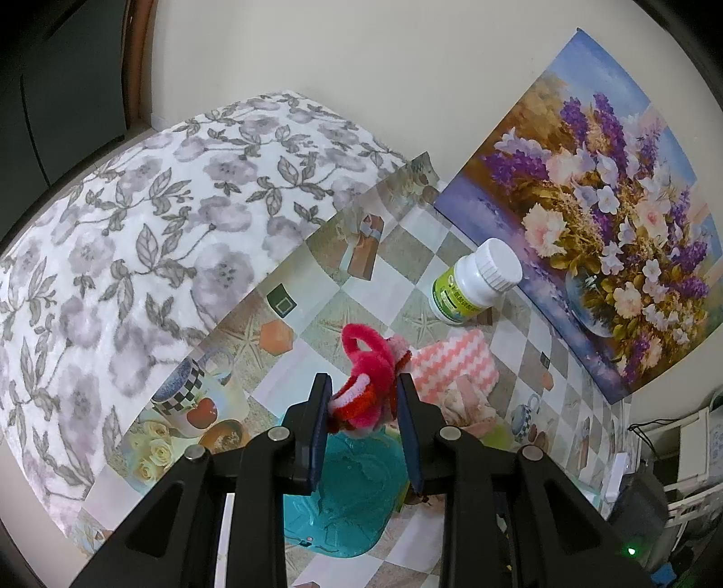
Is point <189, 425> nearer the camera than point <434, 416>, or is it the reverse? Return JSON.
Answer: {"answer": "point <434, 416>"}
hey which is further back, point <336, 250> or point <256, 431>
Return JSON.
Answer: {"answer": "point <336, 250>"}
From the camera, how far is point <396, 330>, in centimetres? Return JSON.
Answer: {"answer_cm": 28.1}
